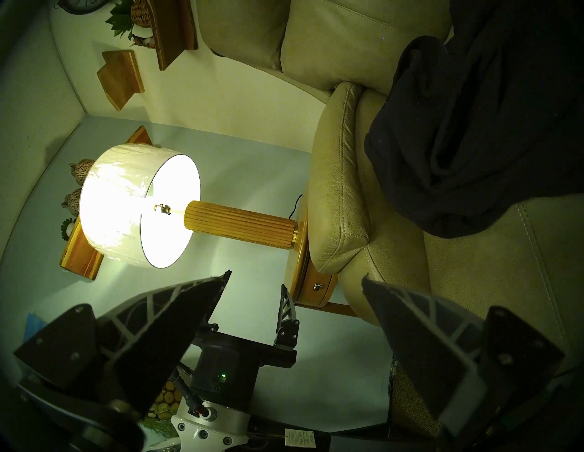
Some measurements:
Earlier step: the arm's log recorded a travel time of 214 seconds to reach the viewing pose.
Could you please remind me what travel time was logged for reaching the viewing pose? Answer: The logged travel time was 214 seconds.
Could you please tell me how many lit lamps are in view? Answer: There is one lit lamp in view.
i need the depth for pixel [382, 391]
Measure in mm. Answer: 952
Guess how far the jacket near [474, 127] is from the lens. Measure in mm. Answer: 150
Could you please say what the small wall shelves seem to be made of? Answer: They seem to be made of wood.
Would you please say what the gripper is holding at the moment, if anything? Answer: Nothing at the moment.
